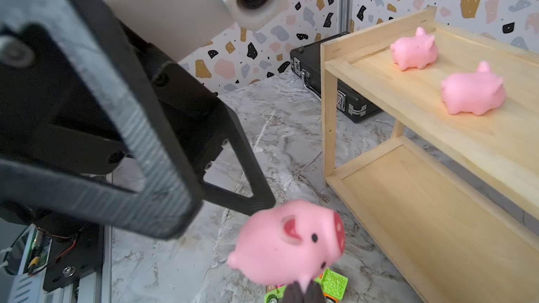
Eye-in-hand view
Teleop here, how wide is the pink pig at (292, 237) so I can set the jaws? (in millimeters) 41 mm
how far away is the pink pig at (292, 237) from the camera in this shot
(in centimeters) 9.1 cm
